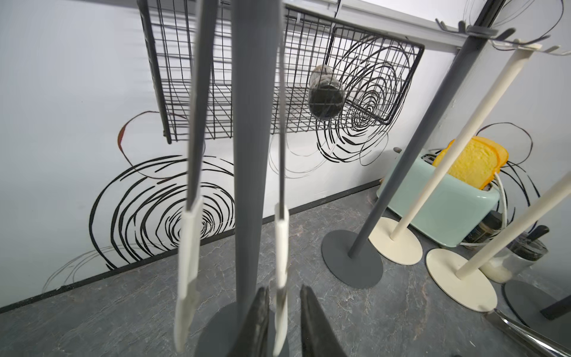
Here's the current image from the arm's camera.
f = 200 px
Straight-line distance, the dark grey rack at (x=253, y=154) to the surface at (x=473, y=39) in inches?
11.0 in
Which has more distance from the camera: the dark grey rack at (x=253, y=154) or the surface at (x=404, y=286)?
the surface at (x=404, y=286)
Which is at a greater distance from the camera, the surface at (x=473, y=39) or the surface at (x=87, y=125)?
the surface at (x=87, y=125)
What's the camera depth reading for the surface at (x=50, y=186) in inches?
11.0 in
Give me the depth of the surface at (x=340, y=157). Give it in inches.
23.0 in
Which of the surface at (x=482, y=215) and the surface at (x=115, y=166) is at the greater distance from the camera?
the surface at (x=482, y=215)
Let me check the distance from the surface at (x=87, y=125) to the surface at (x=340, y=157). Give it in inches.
21.0 in
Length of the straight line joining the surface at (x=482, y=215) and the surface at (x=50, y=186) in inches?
31.5 in
